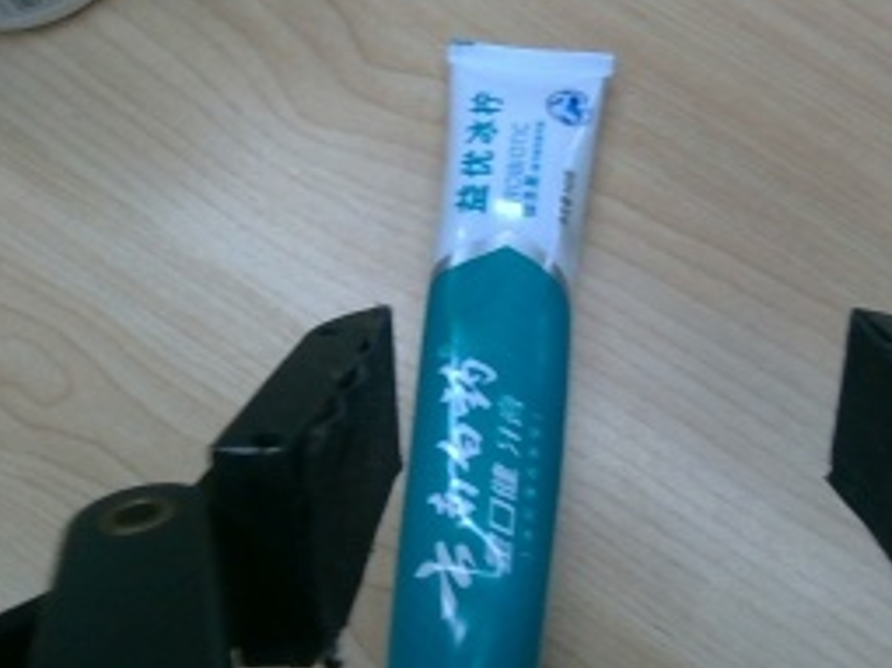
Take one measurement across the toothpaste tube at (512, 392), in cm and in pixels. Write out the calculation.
Real span ≈ 3.3 cm
Opposite edges: (418, 383), (565, 398)
Span in pixels = sqrt((565 - 418)^2 + (398 - 383)^2) = 148 px
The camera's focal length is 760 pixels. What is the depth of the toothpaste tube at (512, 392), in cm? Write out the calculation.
Depth = focal length * real span / span in pixels = 760 * 3.3 / 148 = 16.9 cm
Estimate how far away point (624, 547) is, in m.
0.178
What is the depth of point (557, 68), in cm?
20.7
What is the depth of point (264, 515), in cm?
6.9
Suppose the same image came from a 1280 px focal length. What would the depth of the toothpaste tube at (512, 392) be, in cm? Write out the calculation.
Depth = focal length * real span / span in pixels = 1280 * 3.3 / 148 = 28.5 cm
